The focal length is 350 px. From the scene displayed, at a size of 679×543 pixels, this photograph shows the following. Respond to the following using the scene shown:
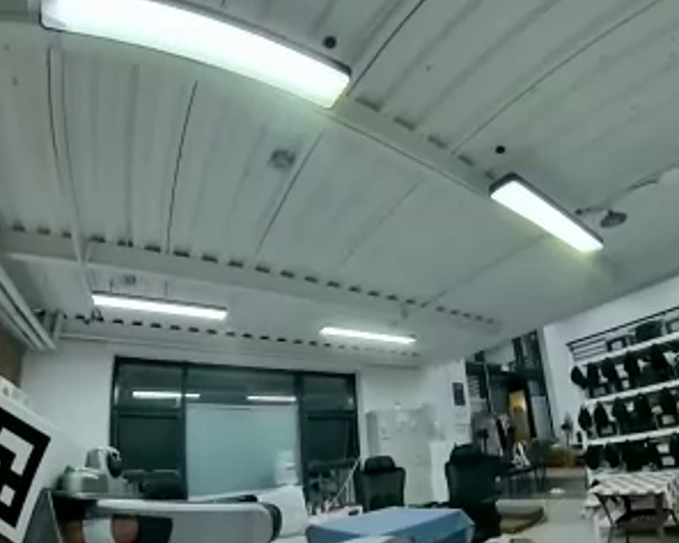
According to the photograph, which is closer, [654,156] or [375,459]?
[654,156]

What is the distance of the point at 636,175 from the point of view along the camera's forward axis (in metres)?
1.995

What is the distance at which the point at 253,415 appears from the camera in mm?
4902

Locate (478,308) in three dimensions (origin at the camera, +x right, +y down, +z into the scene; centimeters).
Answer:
(175.0, 42.5, 420.3)

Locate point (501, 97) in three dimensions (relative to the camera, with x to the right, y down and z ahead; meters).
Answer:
(0.810, -1.016, 1.773)

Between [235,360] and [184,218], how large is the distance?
268.0 cm

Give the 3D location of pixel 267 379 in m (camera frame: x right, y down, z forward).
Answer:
(-1.142, 1.566, 5.261)

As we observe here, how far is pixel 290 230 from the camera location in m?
2.979

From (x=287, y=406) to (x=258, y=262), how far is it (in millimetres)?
2714

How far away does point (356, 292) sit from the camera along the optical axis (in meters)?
3.878

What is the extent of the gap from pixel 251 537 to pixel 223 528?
0.016 meters

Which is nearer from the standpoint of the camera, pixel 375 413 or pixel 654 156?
pixel 654 156

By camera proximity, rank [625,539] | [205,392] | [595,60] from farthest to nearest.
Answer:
[205,392], [625,539], [595,60]

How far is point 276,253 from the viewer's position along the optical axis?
3.261 metres

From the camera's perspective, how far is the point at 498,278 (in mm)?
3506

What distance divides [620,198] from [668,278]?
1467 mm

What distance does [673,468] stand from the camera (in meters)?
1.682

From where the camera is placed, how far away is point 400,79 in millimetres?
1785

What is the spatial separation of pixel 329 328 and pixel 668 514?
148.97 inches

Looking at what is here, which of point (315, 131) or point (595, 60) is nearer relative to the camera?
point (595, 60)

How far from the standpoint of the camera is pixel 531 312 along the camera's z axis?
4.212 metres

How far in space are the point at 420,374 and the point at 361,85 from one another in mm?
4971

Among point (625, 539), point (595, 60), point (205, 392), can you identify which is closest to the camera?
point (595, 60)
